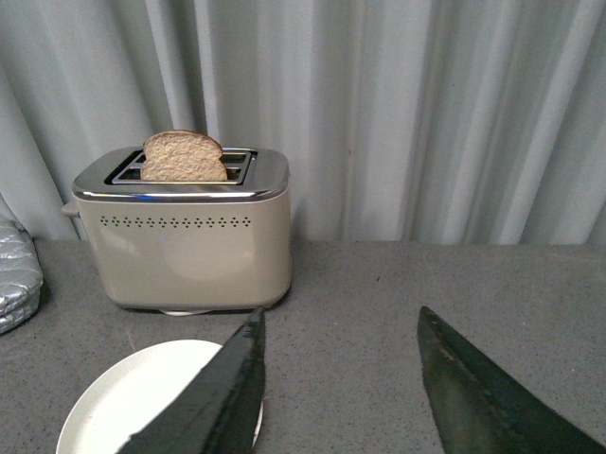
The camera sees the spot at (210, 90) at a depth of 21.9 inches.
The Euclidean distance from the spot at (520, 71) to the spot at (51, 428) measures 28.9 inches.
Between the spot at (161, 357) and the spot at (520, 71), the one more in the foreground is the spot at (161, 357).
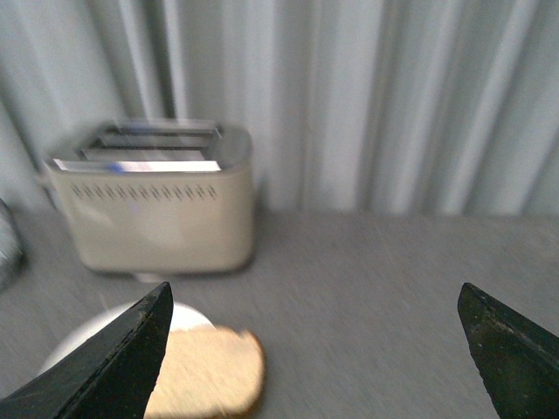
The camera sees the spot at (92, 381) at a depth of 2.5 inches.
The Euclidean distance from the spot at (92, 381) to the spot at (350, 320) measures 16.4 inches.
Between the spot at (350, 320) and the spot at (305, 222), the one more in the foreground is the spot at (350, 320).
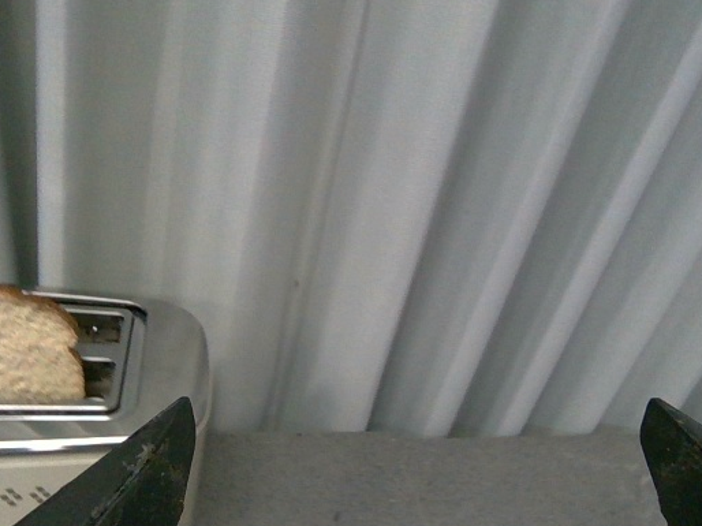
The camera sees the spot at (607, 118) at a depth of 20.5 inches.
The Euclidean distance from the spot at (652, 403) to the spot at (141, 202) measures 19.2 inches.
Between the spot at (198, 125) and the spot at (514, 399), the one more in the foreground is the spot at (198, 125).
